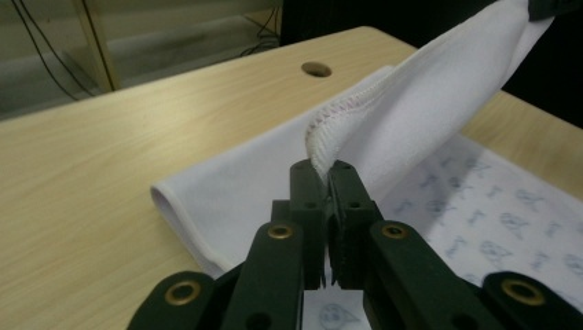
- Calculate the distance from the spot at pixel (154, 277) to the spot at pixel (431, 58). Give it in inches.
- 9.4 in
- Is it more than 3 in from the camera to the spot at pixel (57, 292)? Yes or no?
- yes
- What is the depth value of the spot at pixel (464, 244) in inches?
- 10.9 in
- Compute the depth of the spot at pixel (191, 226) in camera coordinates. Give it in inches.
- 9.8 in
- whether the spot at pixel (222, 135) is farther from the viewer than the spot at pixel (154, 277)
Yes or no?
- yes
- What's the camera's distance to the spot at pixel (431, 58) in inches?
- 7.0 in
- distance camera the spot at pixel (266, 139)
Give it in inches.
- 13.4 in
